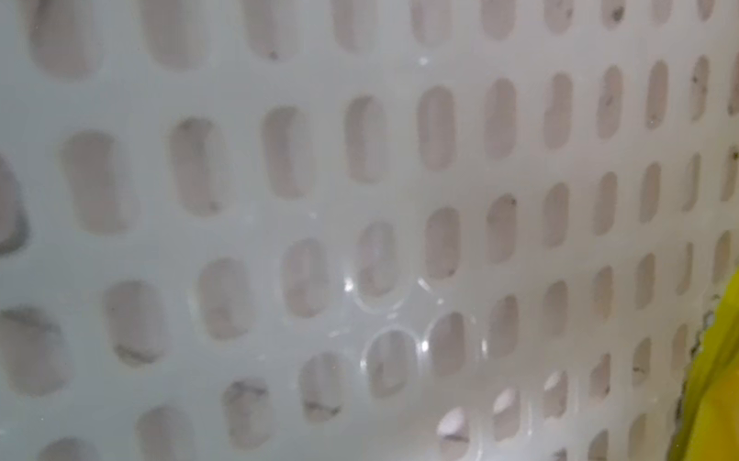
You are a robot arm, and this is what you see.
Find the distance between the surface at (x=370, y=227) and the camera.
1: 16.6 centimeters
2: 8.3 centimeters
3: 11.7 centimeters
4: 5.9 centimeters
Answer: 2: 8.3 centimeters
Find the depth of the surface at (x=526, y=67).
1: 16.3 centimeters
2: 32.0 centimeters
3: 62.7 centimeters
4: 8.3 centimeters
Answer: 4: 8.3 centimeters
Can you tell how far the surface at (x=377, y=291) is from the camera?
1: 8.6 centimeters
2: 12.5 centimeters
3: 5.9 centimeters
4: 4.0 centimeters
Answer: 1: 8.6 centimeters
How far off is the surface at (x=395, y=9) from whoever took this picture?
1: 4.8 centimeters
2: 2.0 centimeters
3: 7.6 centimeters
4: 3.1 centimeters
Answer: 3: 7.6 centimeters
I need the actual distance from the surface at (x=526, y=67) to the surface at (x=395, y=9), not the on-screen one. I need it in centimetres.
Answer: 2.0 centimeters
Report the depth value at the surface at (x=298, y=359).
1: 17.2 centimeters
2: 8.6 centimeters
Answer: 2: 8.6 centimeters
If I'm looking through this camera, how far away is the surface at (x=511, y=156)?
1: 17.7 centimeters
2: 8.7 centimeters
3: 4.2 centimeters
Answer: 2: 8.7 centimeters
